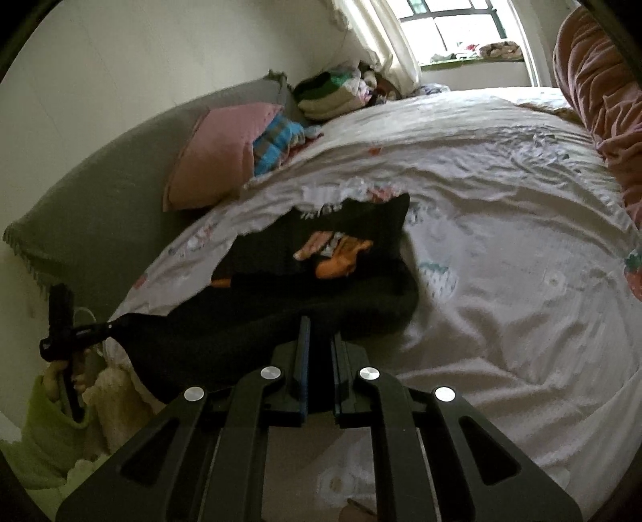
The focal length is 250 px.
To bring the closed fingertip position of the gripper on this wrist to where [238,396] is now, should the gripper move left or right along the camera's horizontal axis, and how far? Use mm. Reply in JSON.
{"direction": "left", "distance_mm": 25}

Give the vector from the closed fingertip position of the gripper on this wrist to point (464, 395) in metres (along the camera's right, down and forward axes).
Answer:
(0.113, 0.066, 0.019)

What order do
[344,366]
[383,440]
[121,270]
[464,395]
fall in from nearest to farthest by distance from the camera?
[383,440], [344,366], [464,395], [121,270]

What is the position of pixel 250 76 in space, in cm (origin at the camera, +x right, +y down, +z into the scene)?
(-56.9, -156.8, 156.9)

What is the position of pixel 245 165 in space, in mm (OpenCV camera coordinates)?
(-271, -367, 836)

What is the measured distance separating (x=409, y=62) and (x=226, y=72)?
1669mm

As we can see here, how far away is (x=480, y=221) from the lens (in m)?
0.29

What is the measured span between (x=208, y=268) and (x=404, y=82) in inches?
97.47

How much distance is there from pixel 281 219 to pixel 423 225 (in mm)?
319

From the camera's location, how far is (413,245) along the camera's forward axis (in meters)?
0.31

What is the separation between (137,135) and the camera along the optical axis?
80.3 cm

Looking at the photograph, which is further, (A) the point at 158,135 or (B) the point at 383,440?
(A) the point at 158,135

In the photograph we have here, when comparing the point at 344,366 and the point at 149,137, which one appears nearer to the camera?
the point at 344,366

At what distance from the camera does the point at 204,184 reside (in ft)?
2.83

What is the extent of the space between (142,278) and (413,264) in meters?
0.84

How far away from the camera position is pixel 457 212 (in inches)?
12.98

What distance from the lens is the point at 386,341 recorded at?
0.22 m

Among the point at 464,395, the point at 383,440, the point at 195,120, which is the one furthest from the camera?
the point at 195,120

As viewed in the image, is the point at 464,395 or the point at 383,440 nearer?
the point at 383,440

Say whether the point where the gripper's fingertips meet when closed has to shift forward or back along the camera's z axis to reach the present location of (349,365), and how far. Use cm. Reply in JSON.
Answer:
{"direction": "back", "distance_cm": 4.5}

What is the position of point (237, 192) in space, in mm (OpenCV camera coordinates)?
(-306, -271, 873)

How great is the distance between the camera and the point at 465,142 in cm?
47.7

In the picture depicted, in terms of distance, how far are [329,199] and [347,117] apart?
1210 millimetres

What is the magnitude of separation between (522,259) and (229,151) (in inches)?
37.14

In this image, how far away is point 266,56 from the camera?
66.98 inches

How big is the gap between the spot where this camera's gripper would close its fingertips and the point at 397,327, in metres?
0.12

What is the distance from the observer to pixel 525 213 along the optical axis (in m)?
0.25
